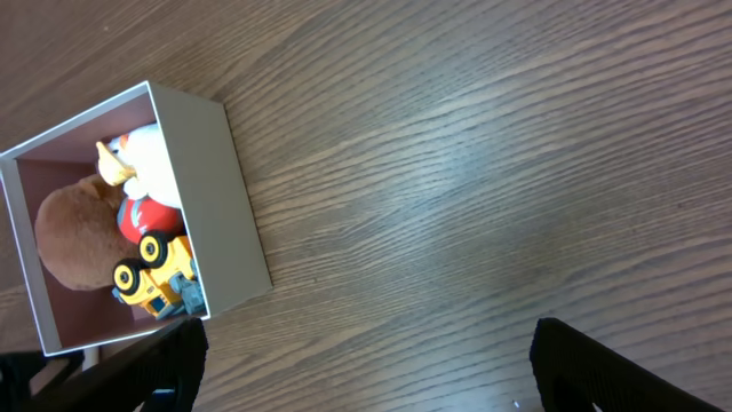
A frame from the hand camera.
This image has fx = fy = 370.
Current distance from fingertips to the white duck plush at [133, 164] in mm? 341
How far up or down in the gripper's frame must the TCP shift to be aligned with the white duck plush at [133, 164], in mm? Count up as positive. -39
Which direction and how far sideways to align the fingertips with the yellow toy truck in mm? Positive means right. -189
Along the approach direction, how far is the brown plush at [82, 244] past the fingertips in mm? 219
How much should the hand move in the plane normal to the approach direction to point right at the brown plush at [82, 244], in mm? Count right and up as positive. -259, -103
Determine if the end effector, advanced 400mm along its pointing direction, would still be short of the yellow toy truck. No.
